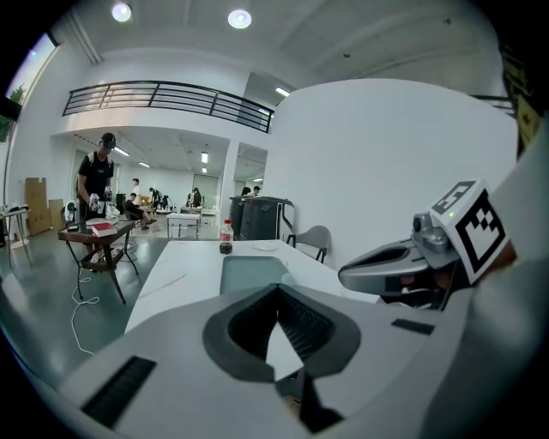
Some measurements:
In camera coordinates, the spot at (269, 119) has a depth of 117.3 in.
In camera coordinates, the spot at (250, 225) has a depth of 63.4 in.
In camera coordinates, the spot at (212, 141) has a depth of 120.5 in.
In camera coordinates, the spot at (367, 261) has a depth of 5.5 in.
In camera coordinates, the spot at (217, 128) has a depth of 93.6 in.
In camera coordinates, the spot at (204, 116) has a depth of 86.2 in.
